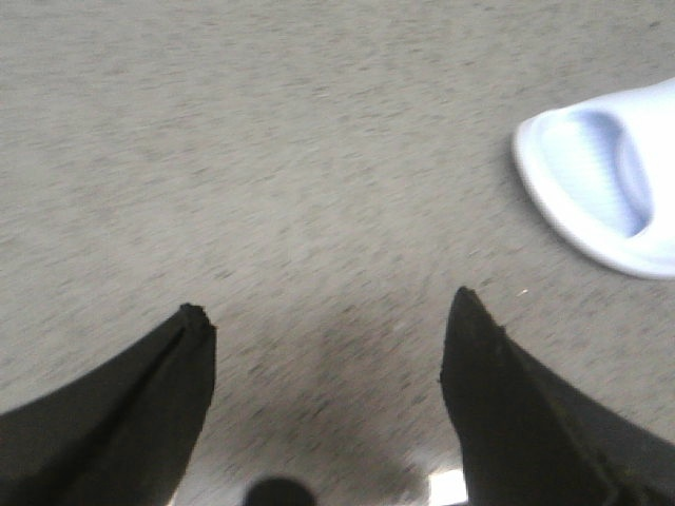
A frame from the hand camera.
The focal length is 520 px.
### Quick one: depth of the spot at pixel (544, 167) (meters)? Number only.
0.267

### What distance separates the spot at pixel (598, 409) from the camera (meters)? Number only.
0.078

### What's the range from the camera to the spot at pixel (294, 309) (meters)? Number only.
0.261

### Q: distance between the spot at pixel (544, 167) and the spot at pixel (261, 308) (meters)? Number only.
0.162

### Is it more than 0.54 meters from the camera to the spot at pixel (220, 163)? True or false?
False

### Given the spot at pixel (280, 36) and the spot at pixel (261, 308), return the one farther from the camera.
spot at pixel (280, 36)

